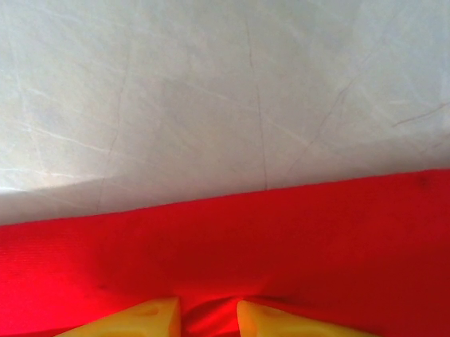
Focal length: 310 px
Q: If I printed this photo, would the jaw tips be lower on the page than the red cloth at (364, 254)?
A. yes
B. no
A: A.
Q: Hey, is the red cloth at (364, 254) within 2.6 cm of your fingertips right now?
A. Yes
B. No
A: B.
